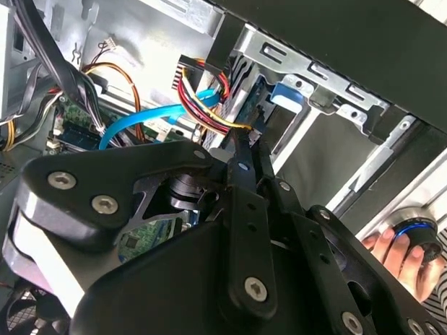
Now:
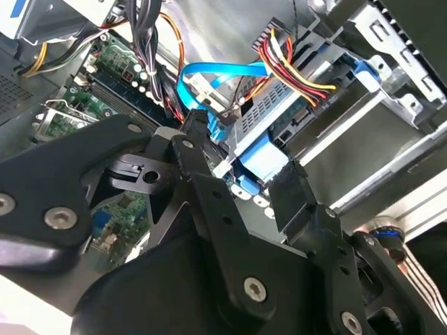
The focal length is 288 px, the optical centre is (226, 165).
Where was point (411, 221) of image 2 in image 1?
[439, 208]
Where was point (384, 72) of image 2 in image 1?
[305, 89]
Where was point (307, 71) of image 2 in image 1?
[233, 101]
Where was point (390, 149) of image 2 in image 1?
[358, 157]
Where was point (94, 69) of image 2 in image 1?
[61, 131]
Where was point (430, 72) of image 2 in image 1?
[351, 82]
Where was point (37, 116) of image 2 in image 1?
hidden
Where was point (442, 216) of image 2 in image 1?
out of view
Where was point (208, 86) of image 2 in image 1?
[166, 124]
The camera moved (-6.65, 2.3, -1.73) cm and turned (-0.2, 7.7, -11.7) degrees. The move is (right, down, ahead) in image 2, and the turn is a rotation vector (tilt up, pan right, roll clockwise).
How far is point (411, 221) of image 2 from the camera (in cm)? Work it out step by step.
Match in image 1: (439, 208)
Lens distortion: small
Without the rotation = (439, 208) rotated by (0.2, -7.7, 11.7) degrees = (373, 239)
Parallax in x = 373 − 411 = -38 px
Pixels from centre = 373 − 226 = 147 px
Depth = (focal length × move right − pixels from centre × move ahead) ÷ parallax = (288 × (-6.65) − 147 × (-1.73)) ÷ (-38) = (-1915.2 − (-254.31)) ÷ (-38) = -1660.89 ÷ (-38) = 43.7 cm
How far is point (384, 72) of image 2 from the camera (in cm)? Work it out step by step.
Match in image 1: (305, 89)
Lens distortion: small
Without the rotation = (305, 89) rotated by (0.2, -7.7, 11.7) degrees = (278, 103)
Parallax in x = 278 − 384 = -106 px
Pixels from centre = 278 − 226 = 52 px
Depth = (focal length × move right − pixels from centre × move ahead) ÷ parallax = (288 × (-6.65) − 52 × (-1.73)) ÷ (-106) = (-1915.2 − (-89.96)) ÷ (-106) = -1825.24 ÷ (-106) = 17.2 cm
